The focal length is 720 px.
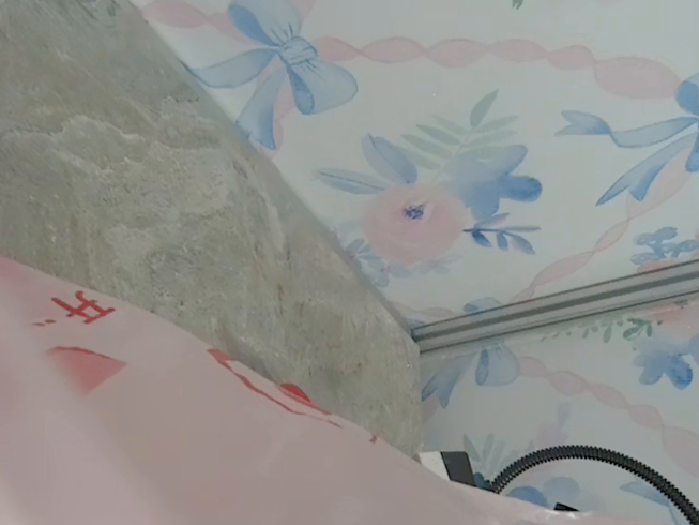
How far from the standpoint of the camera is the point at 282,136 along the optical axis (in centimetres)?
72.4

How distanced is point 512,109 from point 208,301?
347 mm

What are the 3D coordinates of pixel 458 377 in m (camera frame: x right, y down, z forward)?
(0.150, 0.157, 1.013)

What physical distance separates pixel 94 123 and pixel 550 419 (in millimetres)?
685

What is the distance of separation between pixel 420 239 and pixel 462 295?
139 millimetres

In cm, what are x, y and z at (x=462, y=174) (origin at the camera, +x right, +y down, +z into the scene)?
(11.6, -8.2, 78.2)

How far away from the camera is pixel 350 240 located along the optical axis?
868 millimetres

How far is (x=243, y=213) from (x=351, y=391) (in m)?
0.23

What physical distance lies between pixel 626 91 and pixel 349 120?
0.26 metres

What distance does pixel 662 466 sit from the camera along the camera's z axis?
85.5cm

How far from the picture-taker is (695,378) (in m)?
0.89

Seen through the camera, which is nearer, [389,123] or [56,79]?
[56,79]

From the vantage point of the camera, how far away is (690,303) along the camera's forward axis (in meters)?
0.93

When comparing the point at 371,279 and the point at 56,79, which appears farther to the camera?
the point at 371,279

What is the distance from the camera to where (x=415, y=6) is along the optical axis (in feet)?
2.02

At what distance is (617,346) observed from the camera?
944mm

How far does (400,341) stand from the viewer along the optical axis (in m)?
0.95

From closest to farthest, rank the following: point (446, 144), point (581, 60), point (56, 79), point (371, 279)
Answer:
1. point (56, 79)
2. point (581, 60)
3. point (446, 144)
4. point (371, 279)

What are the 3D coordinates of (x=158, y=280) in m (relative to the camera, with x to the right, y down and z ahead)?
(-0.139, 0.014, 0.510)

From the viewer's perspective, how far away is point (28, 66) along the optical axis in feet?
1.46

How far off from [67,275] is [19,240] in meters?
0.04

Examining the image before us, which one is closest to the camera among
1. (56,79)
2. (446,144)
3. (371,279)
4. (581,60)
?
(56,79)
